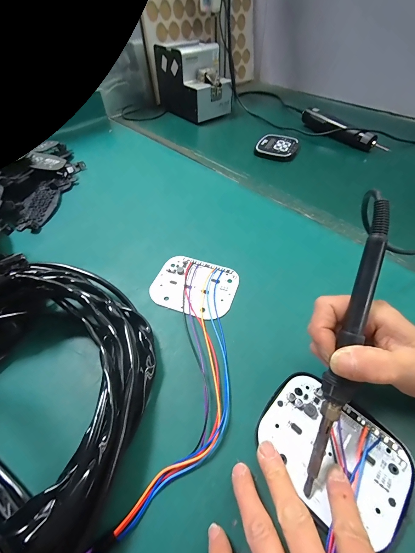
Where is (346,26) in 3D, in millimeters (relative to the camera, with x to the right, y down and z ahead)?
(380, -685, 676)

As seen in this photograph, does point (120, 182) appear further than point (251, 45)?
No

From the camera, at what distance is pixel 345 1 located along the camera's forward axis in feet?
2.082

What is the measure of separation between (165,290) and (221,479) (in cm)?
19.5

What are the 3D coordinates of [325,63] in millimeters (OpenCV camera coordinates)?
(390, -705, 815)

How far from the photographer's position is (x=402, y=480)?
18.4 centimetres

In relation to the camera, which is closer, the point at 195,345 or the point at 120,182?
the point at 195,345

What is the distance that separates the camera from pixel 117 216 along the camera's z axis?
448 millimetres

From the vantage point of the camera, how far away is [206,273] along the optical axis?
1.073 ft

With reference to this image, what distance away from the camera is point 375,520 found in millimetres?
172

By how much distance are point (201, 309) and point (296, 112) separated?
705 mm

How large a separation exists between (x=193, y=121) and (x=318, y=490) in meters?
0.776

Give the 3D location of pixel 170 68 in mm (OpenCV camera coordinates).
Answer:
(-98, -545, 646)

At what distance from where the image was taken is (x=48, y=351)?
0.262 meters

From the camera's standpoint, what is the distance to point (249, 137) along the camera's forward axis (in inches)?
28.79

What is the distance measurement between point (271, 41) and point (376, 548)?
1247 millimetres

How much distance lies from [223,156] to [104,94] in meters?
0.370

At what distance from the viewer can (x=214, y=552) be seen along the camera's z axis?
0.507ft

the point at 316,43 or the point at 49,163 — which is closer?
the point at 49,163

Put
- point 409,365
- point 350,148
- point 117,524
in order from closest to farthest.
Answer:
point 409,365
point 117,524
point 350,148

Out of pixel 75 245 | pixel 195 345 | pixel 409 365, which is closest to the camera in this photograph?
pixel 409 365

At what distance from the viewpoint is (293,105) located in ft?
2.393

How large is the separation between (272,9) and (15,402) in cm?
120.3
